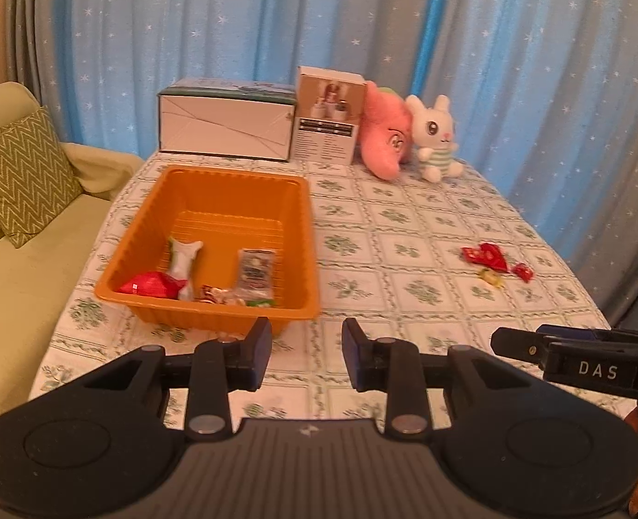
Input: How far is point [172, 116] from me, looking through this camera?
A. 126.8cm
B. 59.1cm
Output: B
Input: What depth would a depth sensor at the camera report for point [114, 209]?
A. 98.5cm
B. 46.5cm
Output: B
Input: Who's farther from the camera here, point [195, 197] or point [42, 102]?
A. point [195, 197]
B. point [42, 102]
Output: B
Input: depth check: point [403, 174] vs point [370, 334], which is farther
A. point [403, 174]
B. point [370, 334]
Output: A
